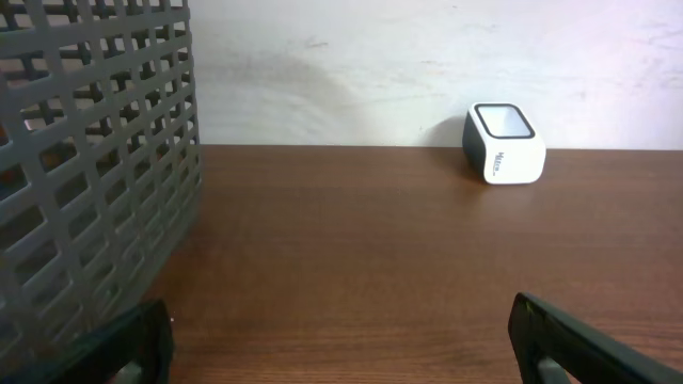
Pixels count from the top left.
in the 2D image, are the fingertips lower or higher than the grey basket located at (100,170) lower
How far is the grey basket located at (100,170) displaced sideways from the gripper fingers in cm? left 16.2
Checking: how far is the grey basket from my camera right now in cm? 23.0
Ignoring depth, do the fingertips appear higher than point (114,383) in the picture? yes
